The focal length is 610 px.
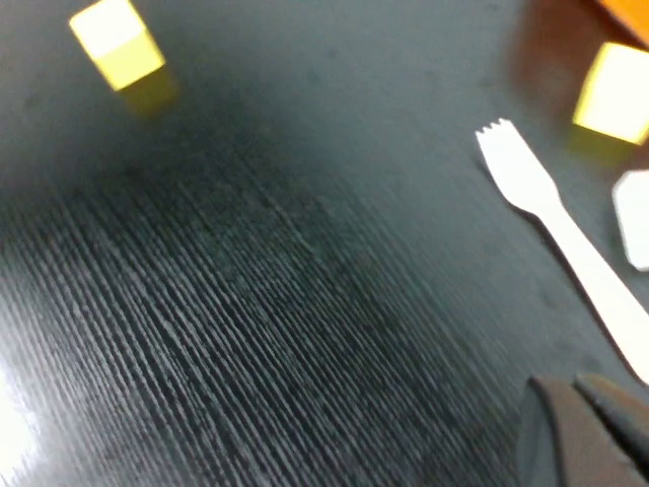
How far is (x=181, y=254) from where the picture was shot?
13.95 inches

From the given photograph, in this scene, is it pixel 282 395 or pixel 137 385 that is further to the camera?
pixel 137 385

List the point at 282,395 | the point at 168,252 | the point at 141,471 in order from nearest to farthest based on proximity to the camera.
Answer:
the point at 282,395 → the point at 141,471 → the point at 168,252

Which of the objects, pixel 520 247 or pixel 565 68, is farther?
pixel 565 68

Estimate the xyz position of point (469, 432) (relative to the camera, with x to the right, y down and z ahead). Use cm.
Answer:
(7.4, 8.9, 31.2)

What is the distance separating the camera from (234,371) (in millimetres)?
330

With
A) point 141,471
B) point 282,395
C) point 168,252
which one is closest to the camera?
point 282,395

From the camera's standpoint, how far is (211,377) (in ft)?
1.08

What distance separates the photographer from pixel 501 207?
0.35m

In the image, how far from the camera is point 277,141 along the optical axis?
37.4cm

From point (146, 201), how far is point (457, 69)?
0.21m

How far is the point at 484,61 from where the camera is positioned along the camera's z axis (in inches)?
15.06

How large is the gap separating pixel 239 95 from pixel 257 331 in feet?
0.49

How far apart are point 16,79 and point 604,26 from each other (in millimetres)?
374

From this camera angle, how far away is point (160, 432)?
0.32m

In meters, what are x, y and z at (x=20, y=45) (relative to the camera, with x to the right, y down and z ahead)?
(-0.199, -0.140, 0.410)

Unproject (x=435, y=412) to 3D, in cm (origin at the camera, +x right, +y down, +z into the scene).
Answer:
(5.8, 8.0, 31.6)

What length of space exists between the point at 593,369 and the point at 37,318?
301 mm

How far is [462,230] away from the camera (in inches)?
13.68

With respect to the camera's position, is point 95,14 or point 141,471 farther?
point 95,14

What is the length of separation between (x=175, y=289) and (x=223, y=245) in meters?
0.04

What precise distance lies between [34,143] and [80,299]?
109 millimetres

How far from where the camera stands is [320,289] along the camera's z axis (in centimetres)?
34.2
